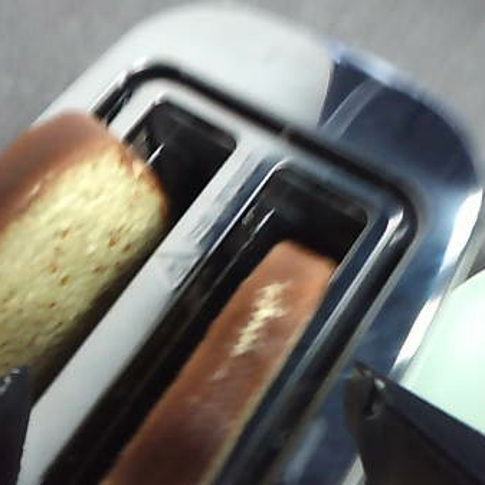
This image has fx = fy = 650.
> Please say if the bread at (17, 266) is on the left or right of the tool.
left
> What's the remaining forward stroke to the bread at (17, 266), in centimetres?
6.9 cm
